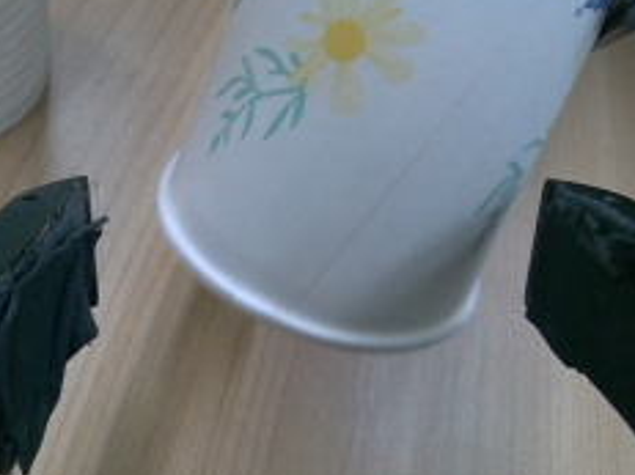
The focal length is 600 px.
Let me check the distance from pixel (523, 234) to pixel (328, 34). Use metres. 0.158
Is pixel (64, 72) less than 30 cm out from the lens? Yep.
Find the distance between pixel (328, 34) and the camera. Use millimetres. 88
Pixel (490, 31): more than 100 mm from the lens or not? Nope.
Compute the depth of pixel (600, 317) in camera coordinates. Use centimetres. 8.2
